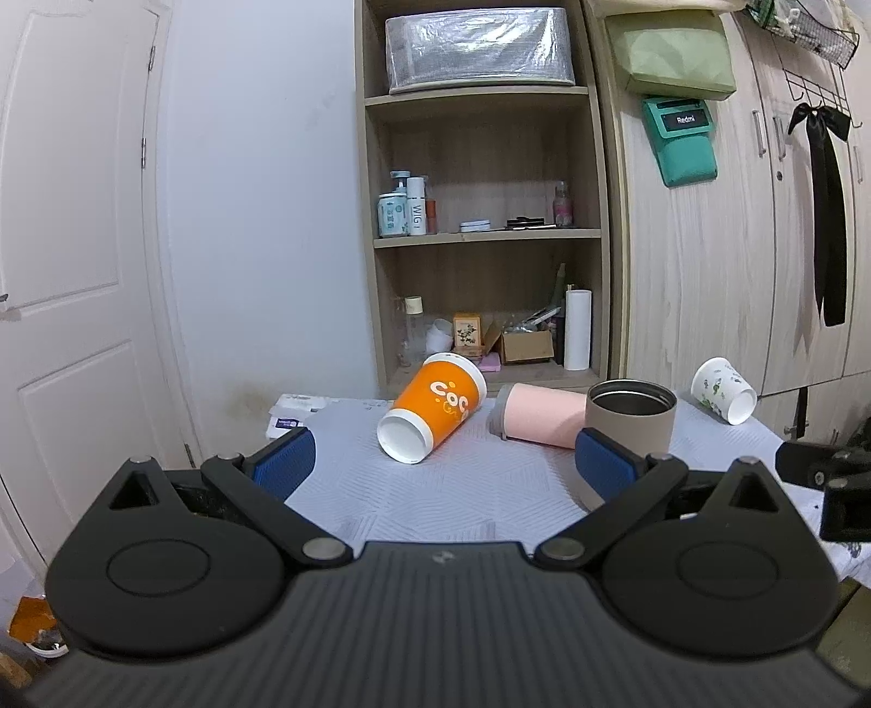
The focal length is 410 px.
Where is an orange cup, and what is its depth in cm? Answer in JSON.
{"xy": [449, 386], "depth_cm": 45.4}
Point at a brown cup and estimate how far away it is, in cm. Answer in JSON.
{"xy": [645, 421], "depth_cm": 26.4}
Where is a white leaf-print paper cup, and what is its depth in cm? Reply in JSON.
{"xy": [721, 389], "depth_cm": 42.2}
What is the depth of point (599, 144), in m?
0.707
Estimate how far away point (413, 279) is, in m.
1.086
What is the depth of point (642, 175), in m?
0.655
